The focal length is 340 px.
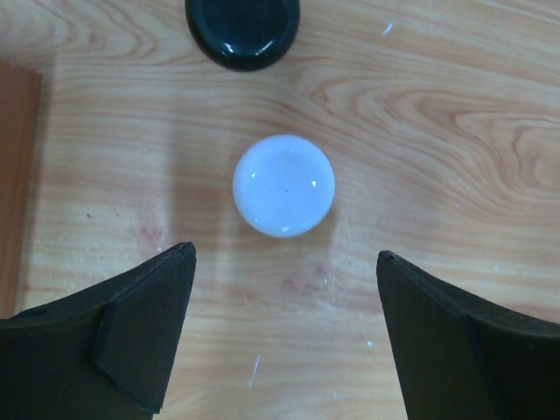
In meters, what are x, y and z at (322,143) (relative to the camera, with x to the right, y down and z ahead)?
(0.019, -0.036, 0.176)

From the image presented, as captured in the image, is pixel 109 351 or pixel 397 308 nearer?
pixel 109 351

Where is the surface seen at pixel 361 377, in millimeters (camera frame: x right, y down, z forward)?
(47, 102, 211)

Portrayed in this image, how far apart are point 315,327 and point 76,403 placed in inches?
5.70

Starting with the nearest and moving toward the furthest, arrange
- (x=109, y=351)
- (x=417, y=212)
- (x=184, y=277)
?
(x=109, y=351)
(x=184, y=277)
(x=417, y=212)

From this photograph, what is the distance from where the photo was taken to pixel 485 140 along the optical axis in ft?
0.61

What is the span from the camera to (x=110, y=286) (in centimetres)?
9.7

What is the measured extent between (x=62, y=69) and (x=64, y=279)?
10.4cm

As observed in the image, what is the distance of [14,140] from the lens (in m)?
0.14

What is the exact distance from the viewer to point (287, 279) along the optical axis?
0.19 meters

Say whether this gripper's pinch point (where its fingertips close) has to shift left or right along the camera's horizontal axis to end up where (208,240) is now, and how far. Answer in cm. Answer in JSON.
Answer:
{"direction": "left", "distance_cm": 4.0}

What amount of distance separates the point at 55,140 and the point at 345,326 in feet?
0.60

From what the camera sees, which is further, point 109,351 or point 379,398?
point 379,398

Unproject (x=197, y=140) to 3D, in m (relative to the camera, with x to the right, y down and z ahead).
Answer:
(-0.044, -0.036, 0.169)

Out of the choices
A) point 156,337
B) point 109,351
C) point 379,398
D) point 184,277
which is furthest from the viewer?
point 379,398

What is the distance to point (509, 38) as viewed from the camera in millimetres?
175

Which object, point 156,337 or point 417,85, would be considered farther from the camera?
point 417,85

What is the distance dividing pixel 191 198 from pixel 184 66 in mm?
63

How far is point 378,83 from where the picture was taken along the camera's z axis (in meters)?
0.17

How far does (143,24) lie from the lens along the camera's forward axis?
6.12 inches

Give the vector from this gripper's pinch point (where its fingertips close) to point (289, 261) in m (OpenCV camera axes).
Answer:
(0.003, 0.008, 0.039)

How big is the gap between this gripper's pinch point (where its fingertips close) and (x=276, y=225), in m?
0.02

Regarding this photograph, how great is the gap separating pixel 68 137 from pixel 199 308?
0.357 ft

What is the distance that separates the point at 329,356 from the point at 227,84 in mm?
163

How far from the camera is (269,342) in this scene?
0.651 feet

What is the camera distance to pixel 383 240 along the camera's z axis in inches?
7.57

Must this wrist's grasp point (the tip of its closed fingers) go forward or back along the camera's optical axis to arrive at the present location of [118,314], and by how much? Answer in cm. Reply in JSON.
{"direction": "back", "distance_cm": 6.4}
